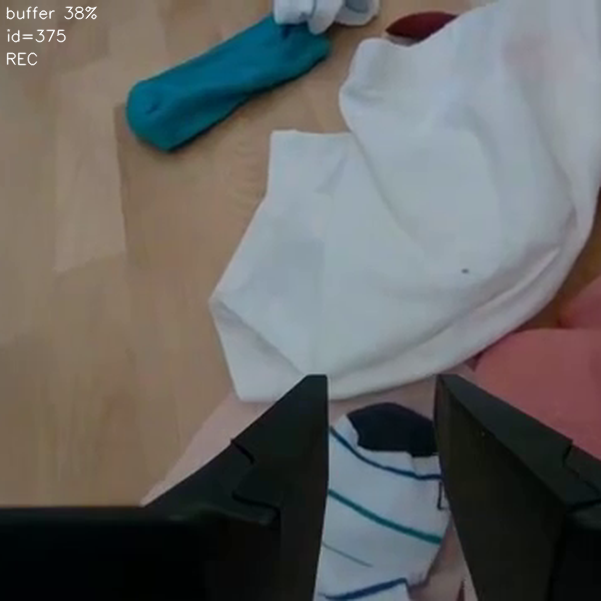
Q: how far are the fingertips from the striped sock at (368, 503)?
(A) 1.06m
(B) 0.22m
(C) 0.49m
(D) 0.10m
(D) 0.10m

